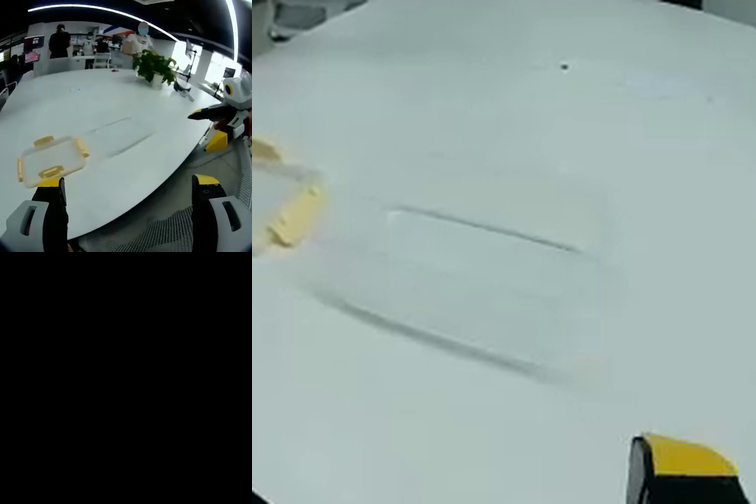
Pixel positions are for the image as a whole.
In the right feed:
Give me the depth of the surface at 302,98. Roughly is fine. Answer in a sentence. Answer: It's roughly 20 in from the lens.
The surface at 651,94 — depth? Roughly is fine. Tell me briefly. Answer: Around 21 in.
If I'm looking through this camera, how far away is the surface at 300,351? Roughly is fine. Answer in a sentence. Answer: It's roughly 10 in from the lens.
